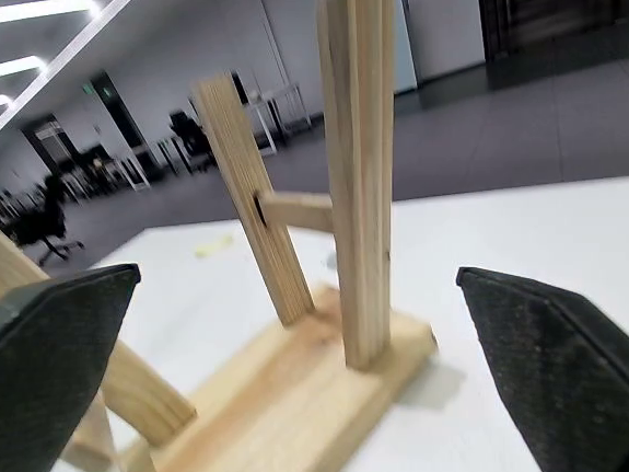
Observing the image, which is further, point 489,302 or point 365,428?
point 365,428

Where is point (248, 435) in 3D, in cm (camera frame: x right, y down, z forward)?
(-4.7, 14.2, 22.9)

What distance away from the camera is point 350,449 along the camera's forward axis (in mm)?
215

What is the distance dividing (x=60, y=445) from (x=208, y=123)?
0.219 meters

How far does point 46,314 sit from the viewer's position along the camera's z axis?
0.060 m

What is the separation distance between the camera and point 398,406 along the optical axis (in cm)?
23.5

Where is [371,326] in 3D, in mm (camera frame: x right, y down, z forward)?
(40, 64, 230)

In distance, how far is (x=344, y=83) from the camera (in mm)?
157

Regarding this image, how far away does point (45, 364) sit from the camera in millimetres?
59

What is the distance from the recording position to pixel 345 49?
0.493 ft

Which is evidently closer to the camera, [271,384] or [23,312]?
[23,312]

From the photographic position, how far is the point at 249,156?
260 millimetres

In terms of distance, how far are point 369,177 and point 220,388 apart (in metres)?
0.217

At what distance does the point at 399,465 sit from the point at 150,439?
0.601 ft

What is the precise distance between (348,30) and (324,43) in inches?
0.49

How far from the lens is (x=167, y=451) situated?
239mm

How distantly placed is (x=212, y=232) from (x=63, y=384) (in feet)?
2.205

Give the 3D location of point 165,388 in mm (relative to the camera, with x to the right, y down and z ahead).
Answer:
(-113, 116, 243)

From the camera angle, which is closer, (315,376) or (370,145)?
(370,145)

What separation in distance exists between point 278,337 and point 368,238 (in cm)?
16.1

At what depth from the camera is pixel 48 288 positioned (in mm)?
63

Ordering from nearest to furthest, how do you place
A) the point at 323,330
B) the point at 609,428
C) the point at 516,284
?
the point at 609,428
the point at 516,284
the point at 323,330

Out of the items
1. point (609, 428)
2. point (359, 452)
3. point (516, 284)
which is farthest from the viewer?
point (359, 452)
